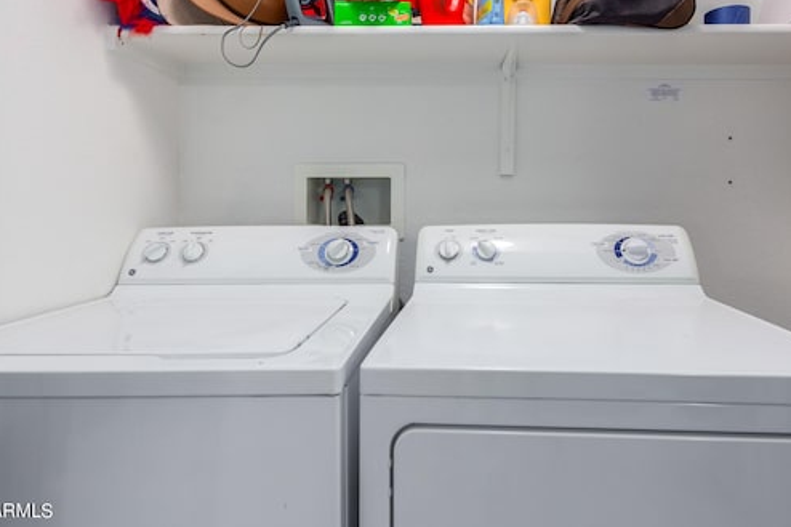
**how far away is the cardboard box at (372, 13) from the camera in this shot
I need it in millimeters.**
1213 millimeters

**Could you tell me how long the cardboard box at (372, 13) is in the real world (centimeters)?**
16.3 centimeters

